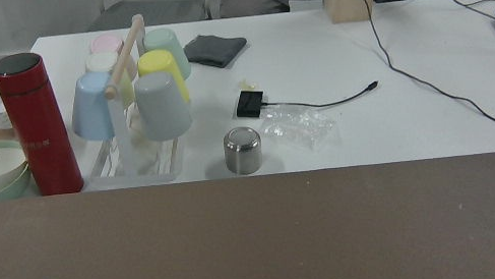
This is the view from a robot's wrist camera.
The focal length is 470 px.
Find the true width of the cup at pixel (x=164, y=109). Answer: roughly 60 mm
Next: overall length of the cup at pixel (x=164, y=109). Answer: roughly 94 mm
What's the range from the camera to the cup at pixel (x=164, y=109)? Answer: roughly 624 mm
